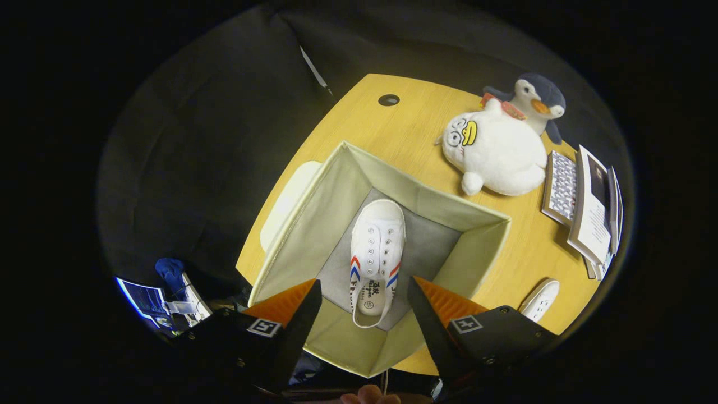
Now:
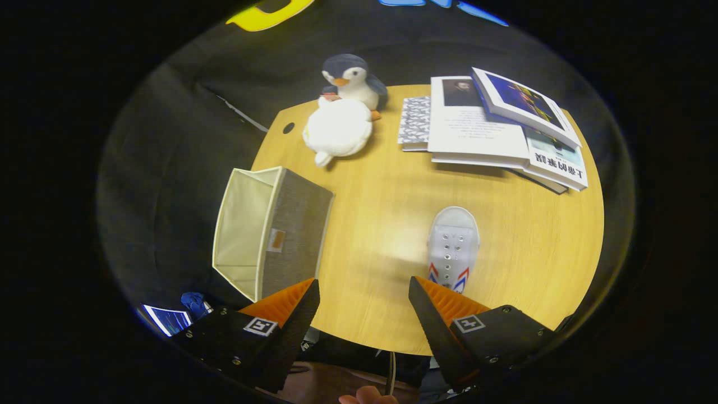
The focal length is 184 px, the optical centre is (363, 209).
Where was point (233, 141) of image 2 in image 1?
[285, 89]
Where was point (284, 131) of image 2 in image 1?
[379, 102]
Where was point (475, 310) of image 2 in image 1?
on the gripper
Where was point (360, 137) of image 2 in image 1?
[532, 185]
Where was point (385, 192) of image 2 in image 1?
[516, 249]
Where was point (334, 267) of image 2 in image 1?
hidden
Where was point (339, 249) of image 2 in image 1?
hidden
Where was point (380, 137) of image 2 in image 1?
hidden
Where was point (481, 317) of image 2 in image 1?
on the gripper
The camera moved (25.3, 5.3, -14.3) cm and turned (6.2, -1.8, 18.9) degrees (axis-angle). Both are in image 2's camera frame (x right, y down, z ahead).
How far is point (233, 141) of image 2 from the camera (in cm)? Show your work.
In image 1: (285, 89)
Lens distortion: too large to triangulate
Estimated depth ≈ 73.0 cm
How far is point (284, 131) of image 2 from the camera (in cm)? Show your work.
In image 1: (379, 102)
Lens distortion: too large to triangulate
Estimated depth ≈ 59.1 cm
